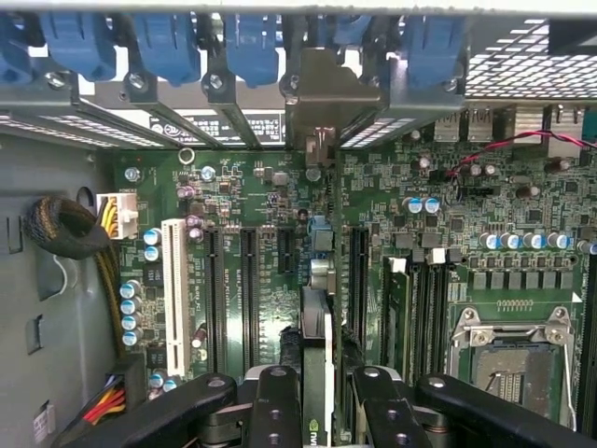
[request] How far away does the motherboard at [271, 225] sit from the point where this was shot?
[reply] 208 millimetres
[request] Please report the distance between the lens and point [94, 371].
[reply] 192 millimetres
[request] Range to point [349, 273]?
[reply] 210 millimetres
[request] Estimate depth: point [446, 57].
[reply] 84 millimetres
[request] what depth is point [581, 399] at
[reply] 224 millimetres
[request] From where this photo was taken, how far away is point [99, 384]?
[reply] 196 millimetres
